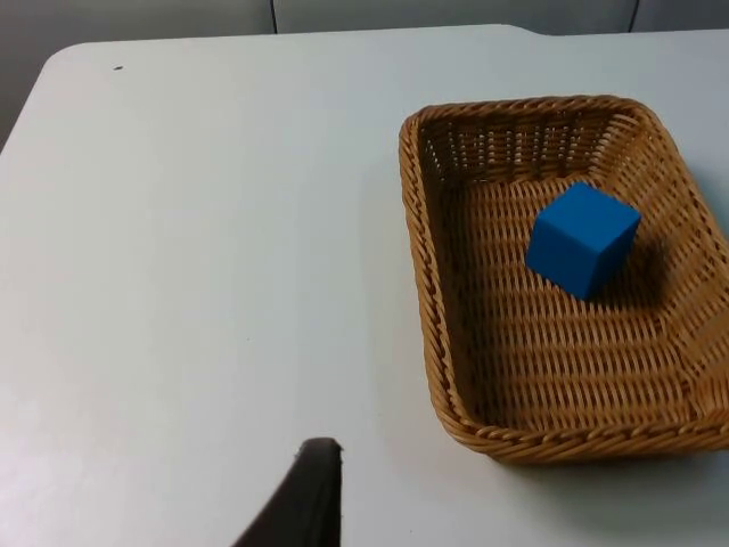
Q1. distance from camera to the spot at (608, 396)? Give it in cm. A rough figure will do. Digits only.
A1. 44

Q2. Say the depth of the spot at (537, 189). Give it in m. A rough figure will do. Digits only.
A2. 0.57

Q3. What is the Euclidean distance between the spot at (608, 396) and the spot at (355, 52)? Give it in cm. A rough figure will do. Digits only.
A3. 46

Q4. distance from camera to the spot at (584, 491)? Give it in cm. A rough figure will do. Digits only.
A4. 41

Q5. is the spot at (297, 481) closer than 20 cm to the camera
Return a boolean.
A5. True

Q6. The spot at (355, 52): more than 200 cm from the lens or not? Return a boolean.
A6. False

